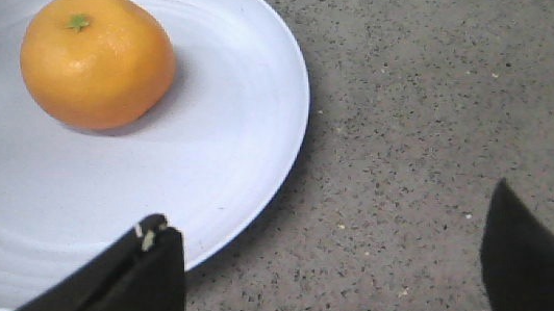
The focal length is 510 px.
Operator: If the gripper swept sideways toward the orange @ (97, 56), which of its sides, left or right, would the gripper reach last, as seen from the camera?
Robot: left
Operator: Were the orange @ (97, 56) exchanged with an item placed at the very middle of the picture, in which direction, left or right, would the item be carried?
Robot: left
